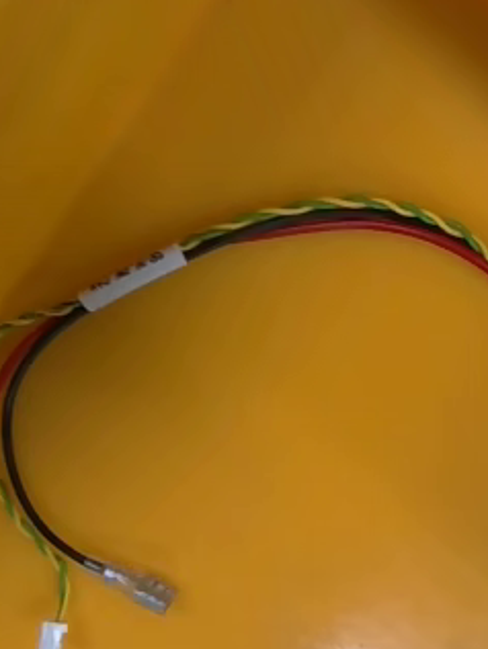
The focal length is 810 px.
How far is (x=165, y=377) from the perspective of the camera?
0.169 m

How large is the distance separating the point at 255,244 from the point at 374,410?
0.135 ft

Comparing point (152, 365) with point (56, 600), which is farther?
point (56, 600)

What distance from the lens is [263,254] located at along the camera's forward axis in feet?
0.518

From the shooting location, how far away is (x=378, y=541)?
0.172 m

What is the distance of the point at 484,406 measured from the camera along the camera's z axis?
0.158 metres

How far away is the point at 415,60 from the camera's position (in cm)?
14.2

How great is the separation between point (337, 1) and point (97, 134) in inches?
1.96

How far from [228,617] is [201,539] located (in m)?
0.022

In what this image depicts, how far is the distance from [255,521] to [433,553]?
40 millimetres

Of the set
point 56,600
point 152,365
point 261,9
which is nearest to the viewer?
point 261,9

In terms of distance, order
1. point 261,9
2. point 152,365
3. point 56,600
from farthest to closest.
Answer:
point 56,600
point 152,365
point 261,9

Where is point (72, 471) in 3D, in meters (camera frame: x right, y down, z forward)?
(-0.038, 0.033, 0.180)

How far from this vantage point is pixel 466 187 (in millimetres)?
147

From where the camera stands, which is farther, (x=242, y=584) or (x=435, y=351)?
(x=242, y=584)

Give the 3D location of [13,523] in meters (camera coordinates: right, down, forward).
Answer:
(-0.053, 0.046, 0.187)

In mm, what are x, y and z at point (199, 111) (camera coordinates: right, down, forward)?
(-8, -38, 152)

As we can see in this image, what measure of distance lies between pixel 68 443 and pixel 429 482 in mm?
78

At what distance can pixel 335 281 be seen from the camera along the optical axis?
15.7 centimetres

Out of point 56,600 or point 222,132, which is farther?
point 56,600

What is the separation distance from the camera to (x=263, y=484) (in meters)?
0.173

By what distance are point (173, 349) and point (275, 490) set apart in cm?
3.8

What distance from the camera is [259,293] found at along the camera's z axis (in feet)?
0.526
